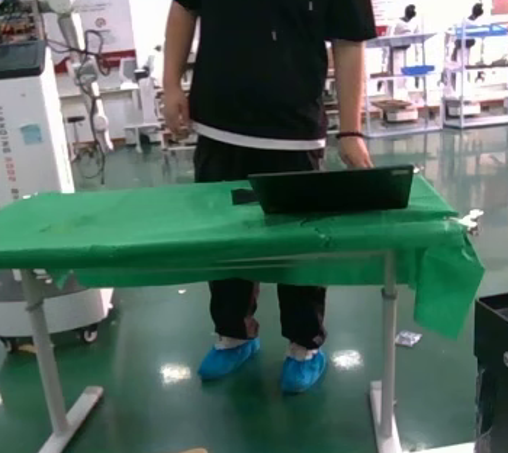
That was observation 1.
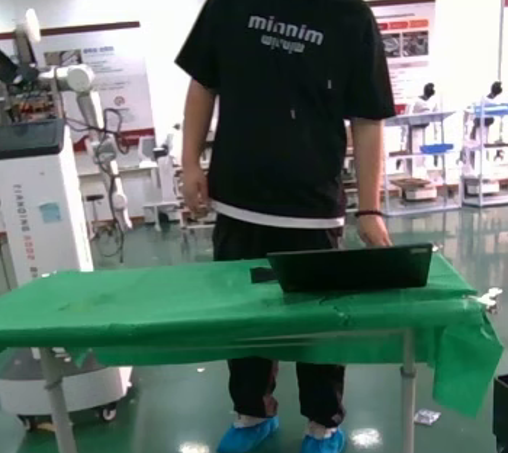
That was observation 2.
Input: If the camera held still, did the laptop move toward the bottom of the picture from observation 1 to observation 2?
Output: yes
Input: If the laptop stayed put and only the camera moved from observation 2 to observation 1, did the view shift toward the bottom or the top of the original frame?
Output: the bottom
